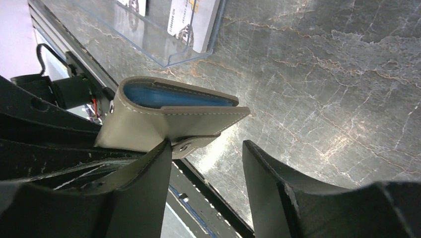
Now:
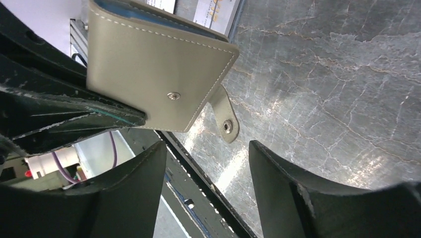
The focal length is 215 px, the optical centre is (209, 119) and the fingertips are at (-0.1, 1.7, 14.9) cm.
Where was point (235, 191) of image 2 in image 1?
[230, 189]
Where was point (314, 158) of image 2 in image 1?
[311, 163]
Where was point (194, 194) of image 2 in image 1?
[188, 189]
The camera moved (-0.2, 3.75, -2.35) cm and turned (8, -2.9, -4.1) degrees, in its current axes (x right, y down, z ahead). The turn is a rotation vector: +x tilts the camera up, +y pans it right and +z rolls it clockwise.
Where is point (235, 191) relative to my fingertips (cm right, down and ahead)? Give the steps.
Same point in image 1: (230, 189)
Lens distortion: small
Without the rotation = (230, 189) rotated by (-8, 2.9, 4.1) degrees = (236, 226)
Shift in y = 226 - 191 = 35 px
Pixels from centre = 226 - 119 = 107 px
Depth = (focal length * move down - pixels from centre * move ahead) / shift = (215 * 3.75 - 107 * (-2.35)) / 35 = (806.25 - (-251.45)) / 35 = 1057.7 / 35 = 30.2 cm
Right of the camera = (x - centre x) * depth / focal length = (235 - 209) * 30.2 / 215 = 3.7 cm
Down from the camera = (y - centre y) * depth / focal length = (191 - 119) * 30.2 / 215 = 10.1 cm
From the fingertips = (right, down, depth) - fingertips = (3.7, 10.1, 30.2) - (-0.1, 1.7, 14.9) = (3.8, 8.4, 15.3) cm
Would the fingertips close on that exact spot? no
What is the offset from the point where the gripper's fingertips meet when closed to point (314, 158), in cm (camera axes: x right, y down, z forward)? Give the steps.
Same point in image 1: (311, 163)
Lens distortion: small
Without the rotation = (311, 163) rotated by (-8, 2.9, 4.1) degrees = (325, 205)
Shift in y = 205 - 158 = 47 px
Pixels from centre = 205 - 119 = 86 px
Depth = (focal length * move down - pixels from centre * move ahead) / shift = (215 * 3.75 - 86 * (-2.35)) / 47 = (806.25 - (-202.1)) / 47 = 1008.35 / 47 = 21.5 cm
Right of the camera = (x - centre x) * depth / focal length = (314 - 209) * 21.5 / 215 = 10.5 cm
Down from the camera = (y - centre y) * depth / focal length = (158 - 119) * 21.5 / 215 = 3.9 cm
From the fingertips = (right, down, depth) - fingertips = (10.5, 3.9, 21.5) - (-0.1, 1.7, 14.9) = (10.6, 2.2, 6.6) cm
Would the fingertips close on that exact spot? no
